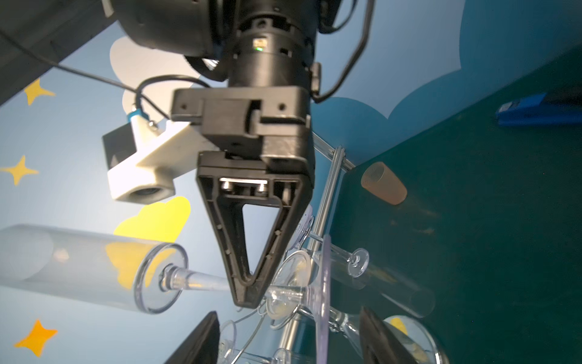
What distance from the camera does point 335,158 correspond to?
888 mm

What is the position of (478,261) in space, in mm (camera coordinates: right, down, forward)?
(355, 99, 375)

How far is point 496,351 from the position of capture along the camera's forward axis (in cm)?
30.5

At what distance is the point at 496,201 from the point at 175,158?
0.55 m

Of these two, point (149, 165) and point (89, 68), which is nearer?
point (149, 165)

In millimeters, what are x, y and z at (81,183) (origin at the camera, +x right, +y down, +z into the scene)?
(-496, -47, 493)

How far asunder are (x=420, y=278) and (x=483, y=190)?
0.705ft

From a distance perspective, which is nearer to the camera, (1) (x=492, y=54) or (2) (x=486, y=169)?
(2) (x=486, y=169)

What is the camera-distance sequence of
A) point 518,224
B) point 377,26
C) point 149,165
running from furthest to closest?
point 377,26 → point 518,224 → point 149,165

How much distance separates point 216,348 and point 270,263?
0.134 feet

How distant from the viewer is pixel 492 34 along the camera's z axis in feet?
1.53

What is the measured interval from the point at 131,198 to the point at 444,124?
2.450ft

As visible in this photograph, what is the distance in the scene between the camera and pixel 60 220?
45.9 centimetres

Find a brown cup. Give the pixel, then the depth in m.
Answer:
(384, 184), 0.537 m

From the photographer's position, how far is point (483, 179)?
43.4 cm

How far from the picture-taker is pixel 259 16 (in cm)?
10.9

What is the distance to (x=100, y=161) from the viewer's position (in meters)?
0.52

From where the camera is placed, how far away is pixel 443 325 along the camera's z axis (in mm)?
373
